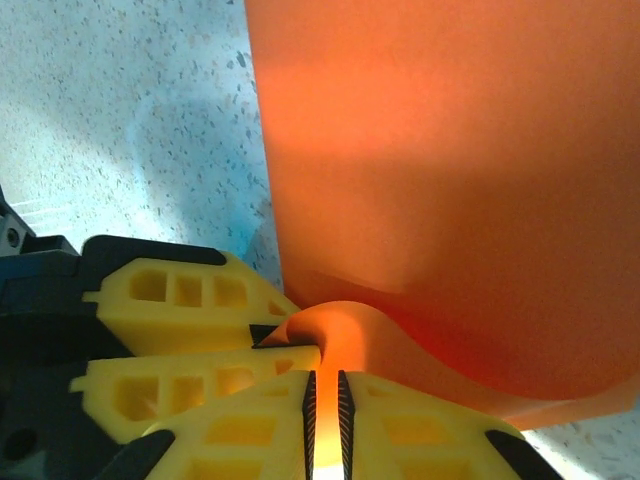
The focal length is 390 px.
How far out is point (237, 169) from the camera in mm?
135

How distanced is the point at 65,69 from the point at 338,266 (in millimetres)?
218

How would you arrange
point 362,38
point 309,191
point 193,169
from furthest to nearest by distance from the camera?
point 193,169 > point 309,191 > point 362,38

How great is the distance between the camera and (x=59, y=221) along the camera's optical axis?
0.34m

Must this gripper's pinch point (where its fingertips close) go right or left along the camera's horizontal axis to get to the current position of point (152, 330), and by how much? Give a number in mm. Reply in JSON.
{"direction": "left", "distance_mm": 47}

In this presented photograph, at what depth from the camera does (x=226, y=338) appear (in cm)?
11.3

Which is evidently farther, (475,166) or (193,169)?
(193,169)

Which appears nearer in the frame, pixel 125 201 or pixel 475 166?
pixel 475 166

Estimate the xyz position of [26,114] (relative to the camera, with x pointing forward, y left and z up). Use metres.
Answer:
(0.313, 0.239, 0.105)

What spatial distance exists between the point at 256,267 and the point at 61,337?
0.207ft

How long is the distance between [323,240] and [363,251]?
0.01 m

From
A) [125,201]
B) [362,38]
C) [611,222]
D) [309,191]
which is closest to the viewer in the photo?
[611,222]

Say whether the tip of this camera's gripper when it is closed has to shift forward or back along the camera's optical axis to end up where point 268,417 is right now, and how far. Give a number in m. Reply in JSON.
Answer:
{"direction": "back", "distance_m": 0.025}

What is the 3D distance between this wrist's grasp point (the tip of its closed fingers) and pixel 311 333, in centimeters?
2.5

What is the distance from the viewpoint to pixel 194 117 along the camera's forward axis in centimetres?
14.4

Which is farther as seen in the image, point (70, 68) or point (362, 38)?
point (70, 68)

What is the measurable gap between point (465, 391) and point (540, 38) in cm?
7.5

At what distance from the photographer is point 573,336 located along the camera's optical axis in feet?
0.24

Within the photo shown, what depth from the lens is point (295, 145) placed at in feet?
0.36

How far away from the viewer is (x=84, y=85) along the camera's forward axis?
0.689 ft

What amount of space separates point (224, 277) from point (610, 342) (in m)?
0.10

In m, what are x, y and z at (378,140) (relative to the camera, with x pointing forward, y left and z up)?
(0.092, -0.013, 0.024)

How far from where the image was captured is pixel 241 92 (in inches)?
4.81

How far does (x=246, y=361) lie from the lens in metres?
0.10

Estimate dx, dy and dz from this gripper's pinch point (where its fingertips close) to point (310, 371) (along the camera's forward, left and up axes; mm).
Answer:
(-7, 4, 6)

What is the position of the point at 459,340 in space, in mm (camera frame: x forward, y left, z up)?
(92, -33, -23)

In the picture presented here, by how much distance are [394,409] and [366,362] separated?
4.0cm
